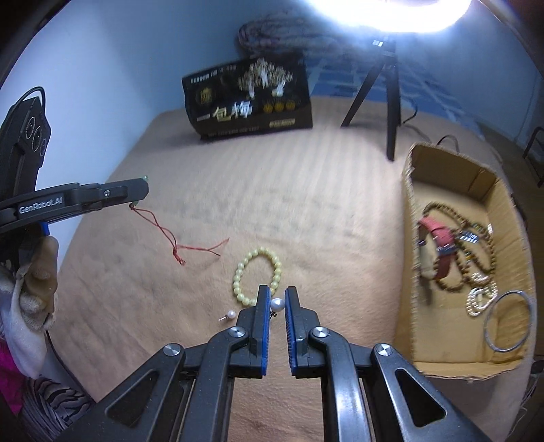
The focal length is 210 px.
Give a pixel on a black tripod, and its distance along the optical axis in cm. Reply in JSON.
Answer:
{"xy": [392, 96], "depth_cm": 22.9}

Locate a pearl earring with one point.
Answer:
[276,303]

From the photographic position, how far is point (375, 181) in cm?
26.6

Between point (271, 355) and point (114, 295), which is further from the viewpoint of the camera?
point (114, 295)

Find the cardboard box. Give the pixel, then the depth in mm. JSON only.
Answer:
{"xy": [411, 238], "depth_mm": 162}

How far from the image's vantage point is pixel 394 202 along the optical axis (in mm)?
242

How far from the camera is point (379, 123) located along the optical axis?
0.34m

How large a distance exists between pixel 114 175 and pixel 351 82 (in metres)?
0.76

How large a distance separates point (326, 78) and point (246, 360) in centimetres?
77.6

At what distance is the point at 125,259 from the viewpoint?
0.28 m

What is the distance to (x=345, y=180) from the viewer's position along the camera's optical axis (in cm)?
27.6

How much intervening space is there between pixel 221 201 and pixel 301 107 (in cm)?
21.8

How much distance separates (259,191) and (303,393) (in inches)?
10.12

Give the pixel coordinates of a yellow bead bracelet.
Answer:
(257, 274)

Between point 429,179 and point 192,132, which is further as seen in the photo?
point 192,132

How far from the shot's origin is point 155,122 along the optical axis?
52.2 centimetres

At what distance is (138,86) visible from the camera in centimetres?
42.4

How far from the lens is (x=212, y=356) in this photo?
65 millimetres

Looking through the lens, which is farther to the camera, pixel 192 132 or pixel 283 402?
pixel 192 132

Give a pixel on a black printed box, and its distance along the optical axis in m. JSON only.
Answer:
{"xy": [250, 99], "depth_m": 0.319}

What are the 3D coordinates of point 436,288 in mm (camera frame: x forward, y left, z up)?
(171, -176, -57)

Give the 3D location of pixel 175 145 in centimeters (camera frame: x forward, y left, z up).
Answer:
(42.0, 22.9, 21.4)

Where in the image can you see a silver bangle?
[508, 325]
